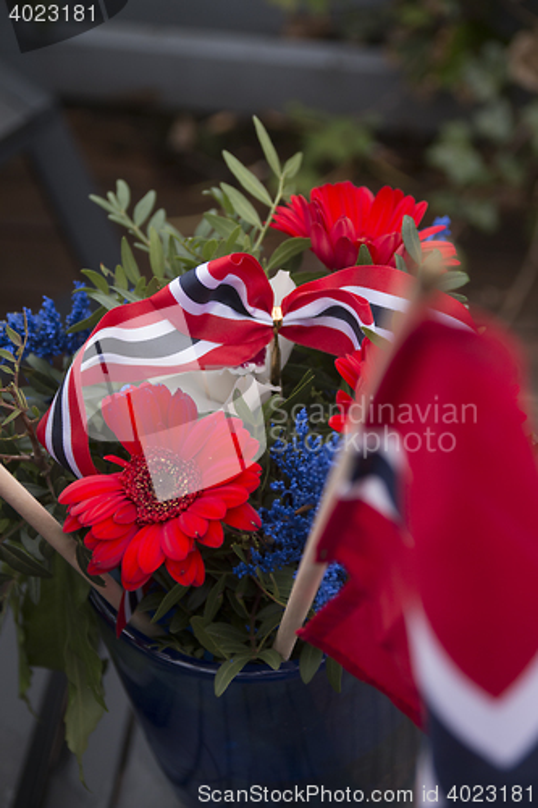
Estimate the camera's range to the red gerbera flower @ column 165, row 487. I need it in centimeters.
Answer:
48.1 cm
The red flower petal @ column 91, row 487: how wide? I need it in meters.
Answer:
0.008 m
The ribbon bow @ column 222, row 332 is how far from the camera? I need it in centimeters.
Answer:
53.2 cm
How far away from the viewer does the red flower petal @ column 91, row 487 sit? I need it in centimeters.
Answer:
47.5 cm
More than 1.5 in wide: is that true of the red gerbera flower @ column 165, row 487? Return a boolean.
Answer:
true
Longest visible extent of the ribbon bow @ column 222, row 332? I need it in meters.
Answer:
0.206 m
